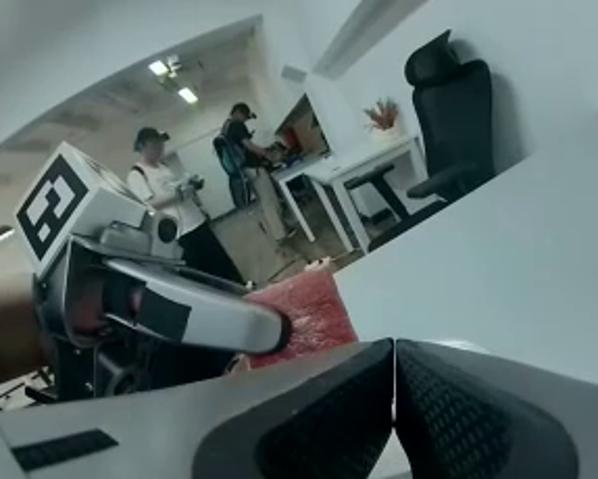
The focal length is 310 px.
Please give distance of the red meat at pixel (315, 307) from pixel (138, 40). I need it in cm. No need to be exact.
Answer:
About 286 cm apart.
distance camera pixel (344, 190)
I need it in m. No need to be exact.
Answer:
Around 1.67 m.
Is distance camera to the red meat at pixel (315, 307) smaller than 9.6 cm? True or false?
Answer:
False
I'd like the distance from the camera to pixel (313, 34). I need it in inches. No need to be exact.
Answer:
75 in from the camera.
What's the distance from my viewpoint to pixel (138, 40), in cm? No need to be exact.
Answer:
Maybe 220 cm.
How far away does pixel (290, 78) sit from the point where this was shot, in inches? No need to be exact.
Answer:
Depth: 103 in.
